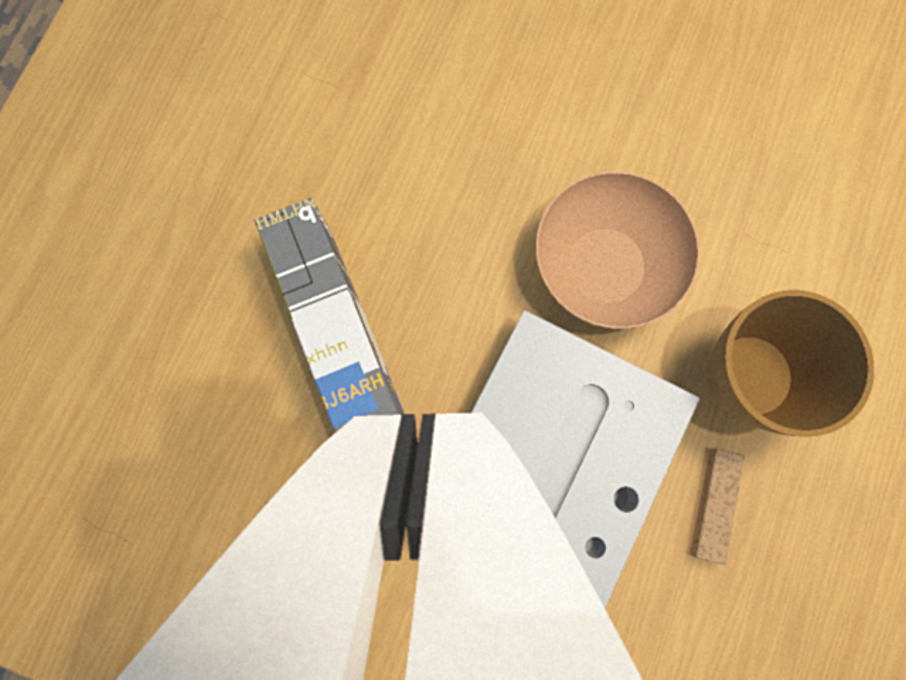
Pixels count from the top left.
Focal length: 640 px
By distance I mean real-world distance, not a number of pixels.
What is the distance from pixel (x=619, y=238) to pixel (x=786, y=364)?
135 millimetres
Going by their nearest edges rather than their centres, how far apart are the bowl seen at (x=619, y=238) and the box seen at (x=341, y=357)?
110 millimetres
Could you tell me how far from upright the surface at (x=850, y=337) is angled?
5 deg
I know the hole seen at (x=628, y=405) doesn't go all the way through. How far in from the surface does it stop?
3 millimetres
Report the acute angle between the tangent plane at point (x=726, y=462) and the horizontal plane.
0 deg
